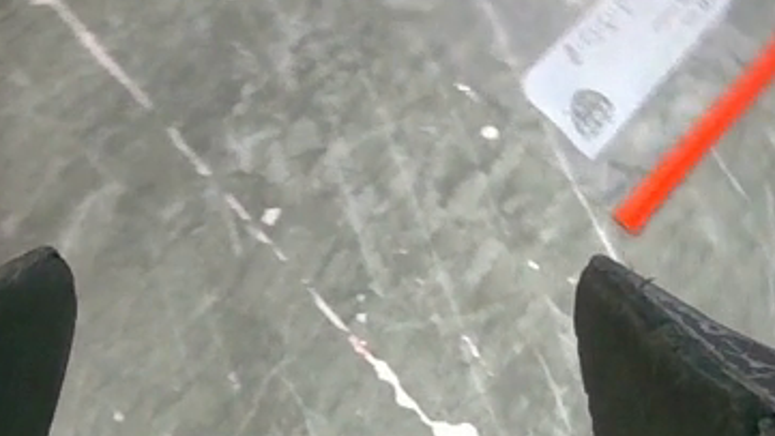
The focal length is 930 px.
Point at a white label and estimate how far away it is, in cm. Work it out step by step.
Pixel: (627, 44)
Edges: (588, 10), (663, 77)
Size in the image = sqrt((663 - 588)**2 + (77 - 10)**2) = 101 px
Real size ~ 5.2 cm
Distance from the camera = focal length * real size / size in the image = 930 * 5.2 / 101 = 47.9 cm
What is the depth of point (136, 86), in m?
0.43
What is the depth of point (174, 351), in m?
0.38
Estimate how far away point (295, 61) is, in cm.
44.9
